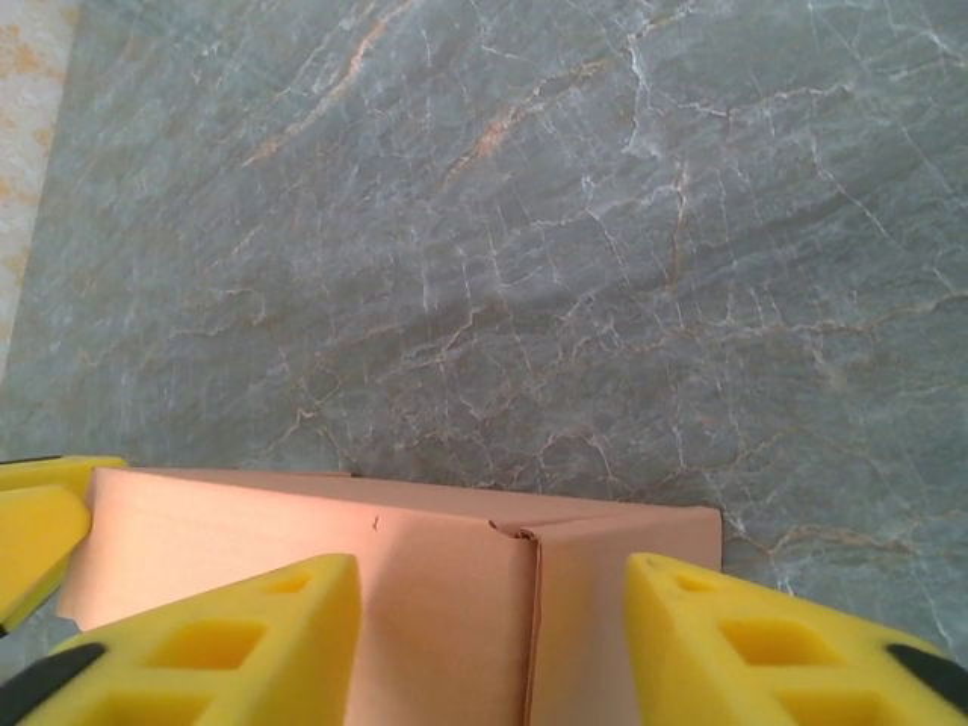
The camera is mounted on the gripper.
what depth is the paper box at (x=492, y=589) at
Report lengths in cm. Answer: 8.7
